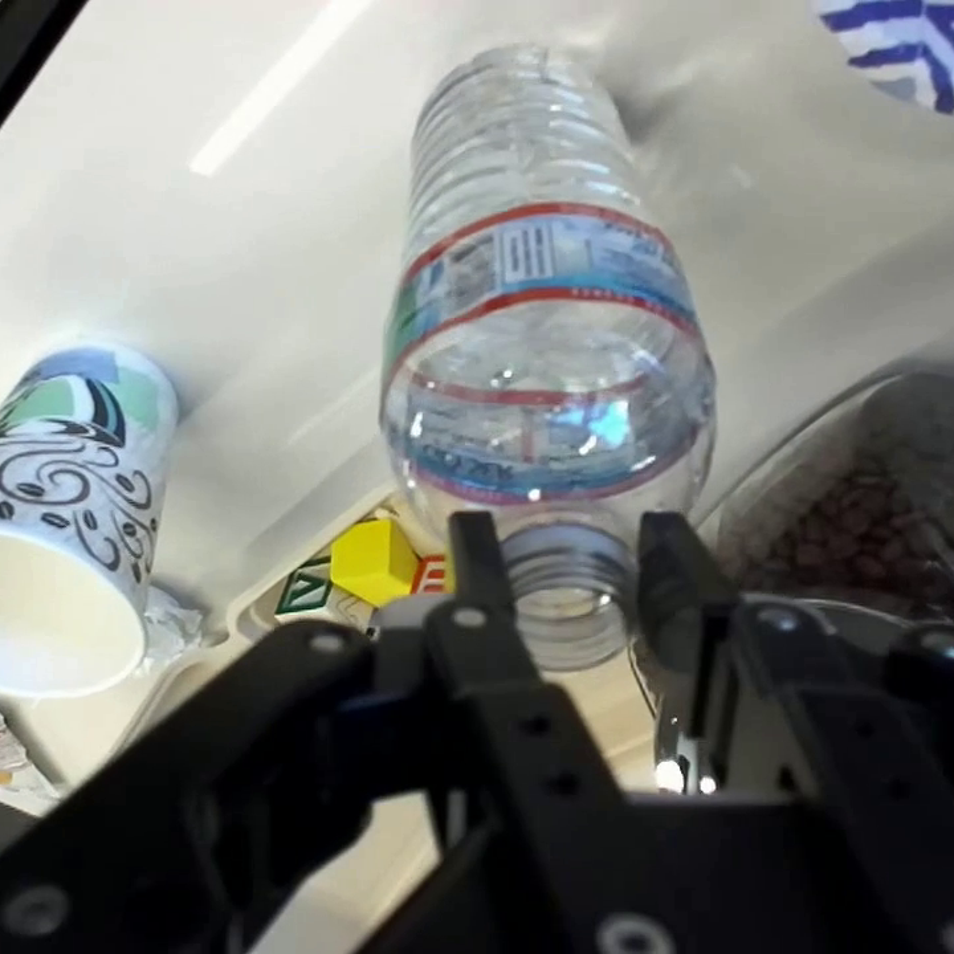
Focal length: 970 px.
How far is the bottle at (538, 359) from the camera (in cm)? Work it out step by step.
Physical size ≈ 6.6 cm
Opposite edges: (379, 407), (694, 312)
Apparent size = √((694 − 379)² + (407 − 312)²) = 329 px
Depth = focal length × physical size / apparent size = 970 × 6.6 / 329 = 19.5 cm
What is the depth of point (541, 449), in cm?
17.9
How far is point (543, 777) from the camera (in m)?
0.090
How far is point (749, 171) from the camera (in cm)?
30.8
